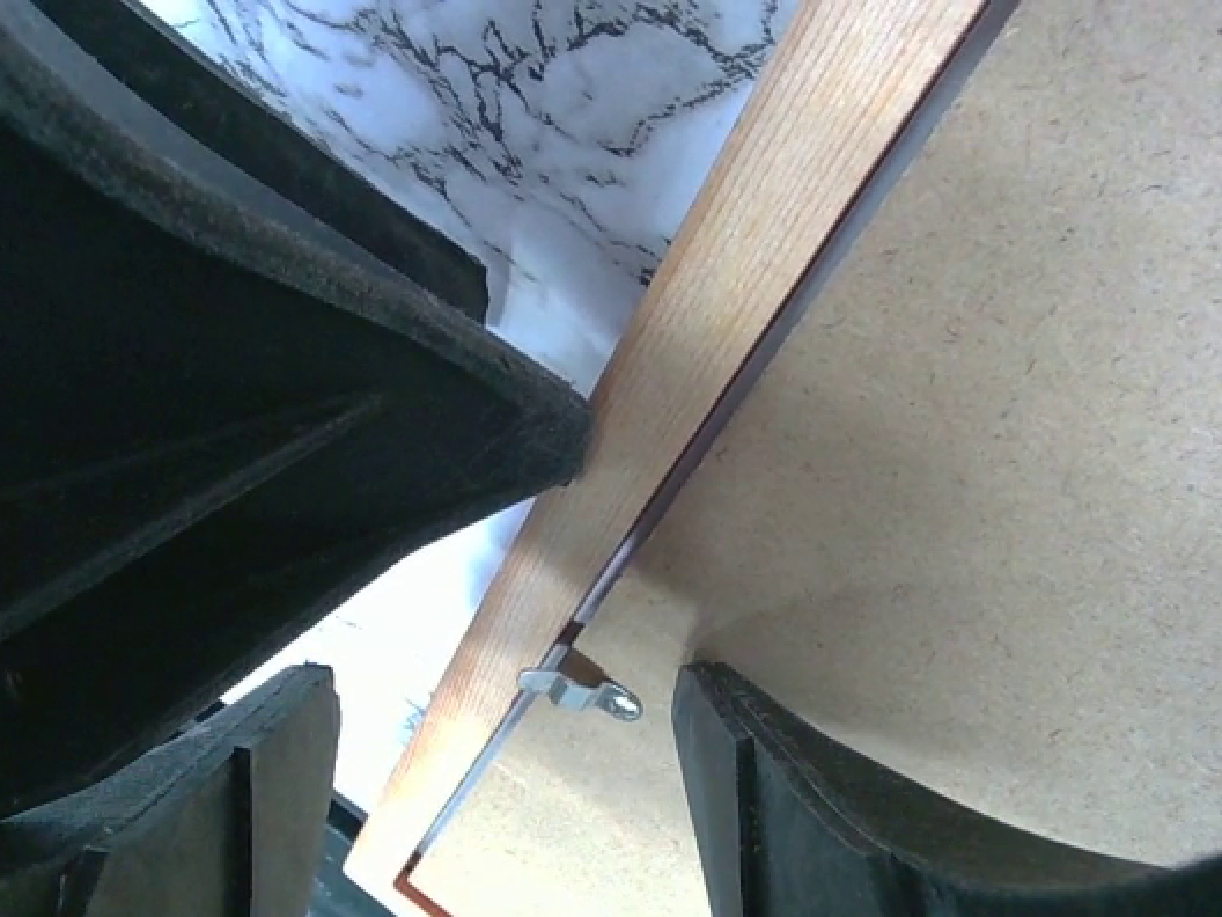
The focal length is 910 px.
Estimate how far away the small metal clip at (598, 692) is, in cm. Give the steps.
True size ≈ 2.1 cm
Endpoints: (537, 667), (642, 710)
Size in pixels = √((642 - 537)² + (710 - 667)²) = 113 px
Distance from the camera = focal length · true size / size in pixels = 910 · 2.1 / 113 = 16.9 cm
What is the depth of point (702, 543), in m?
0.137
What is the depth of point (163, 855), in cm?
8.0
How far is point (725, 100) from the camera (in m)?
0.110
